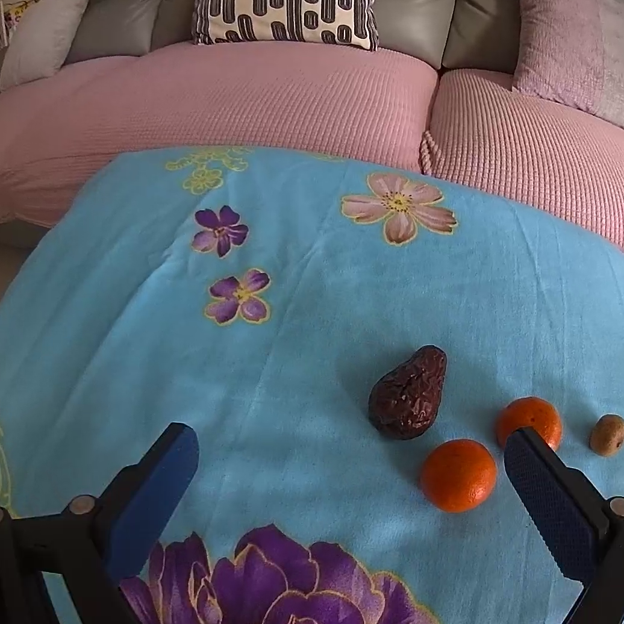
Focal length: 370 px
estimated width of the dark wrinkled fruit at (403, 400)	33 millimeters
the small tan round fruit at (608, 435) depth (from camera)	170 millimeters
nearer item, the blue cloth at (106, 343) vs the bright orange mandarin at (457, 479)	The bright orange mandarin
